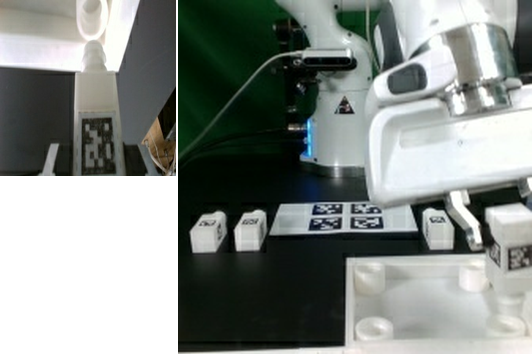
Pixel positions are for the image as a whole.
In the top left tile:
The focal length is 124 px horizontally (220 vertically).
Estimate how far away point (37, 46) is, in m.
0.142
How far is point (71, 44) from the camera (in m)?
0.145
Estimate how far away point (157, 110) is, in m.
0.293
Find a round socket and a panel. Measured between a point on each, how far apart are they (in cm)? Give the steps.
Round socket: at (92, 16), depth ~ 14.0 cm
Panel: at (39, 39), depth ~ 13.8 cm
Gap in the image plane ~ 6.0 cm
Depth gap = 14.0 - 13.8 = 0.2 cm
Total distance = sqrt(gap in the image plane**2 + depth gap**2) = sqrt(6.0**2 + 0.2**2) = 6.0 cm
